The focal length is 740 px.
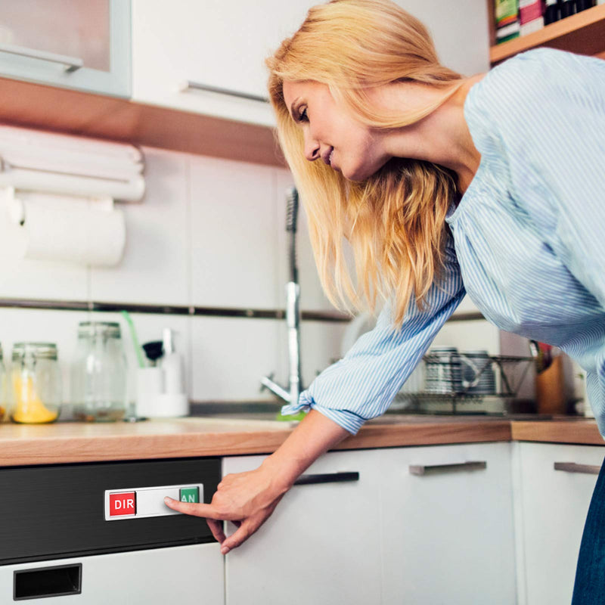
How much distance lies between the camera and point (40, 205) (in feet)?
5.04

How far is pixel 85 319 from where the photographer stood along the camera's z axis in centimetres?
158

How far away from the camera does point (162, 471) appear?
3.40ft

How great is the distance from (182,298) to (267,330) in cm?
24

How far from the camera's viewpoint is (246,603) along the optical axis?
1.08m

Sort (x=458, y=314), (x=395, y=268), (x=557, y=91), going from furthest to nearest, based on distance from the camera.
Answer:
(x=458, y=314)
(x=395, y=268)
(x=557, y=91)

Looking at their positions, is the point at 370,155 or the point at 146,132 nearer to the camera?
the point at 370,155

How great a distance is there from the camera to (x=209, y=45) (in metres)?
1.47

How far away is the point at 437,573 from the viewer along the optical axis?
1282 mm

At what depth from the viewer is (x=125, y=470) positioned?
101cm

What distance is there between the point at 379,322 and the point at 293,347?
469 millimetres

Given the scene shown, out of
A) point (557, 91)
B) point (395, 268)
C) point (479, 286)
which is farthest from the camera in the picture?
point (395, 268)

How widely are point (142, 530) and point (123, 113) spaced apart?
831 millimetres

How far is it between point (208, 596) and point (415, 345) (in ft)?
1.58

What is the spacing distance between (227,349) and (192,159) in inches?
18.0

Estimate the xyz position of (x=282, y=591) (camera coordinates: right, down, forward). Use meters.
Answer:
(-0.03, 0.43, 1.11)

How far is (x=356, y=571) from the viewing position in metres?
1.19

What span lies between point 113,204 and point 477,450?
0.92 metres

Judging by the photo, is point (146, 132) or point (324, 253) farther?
point (146, 132)

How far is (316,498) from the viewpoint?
3.79ft

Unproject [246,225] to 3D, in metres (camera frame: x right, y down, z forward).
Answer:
(-0.14, -0.19, 1.83)

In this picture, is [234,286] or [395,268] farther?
[234,286]

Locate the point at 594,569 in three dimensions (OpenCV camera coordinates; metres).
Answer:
(0.35, 0.32, 0.90)
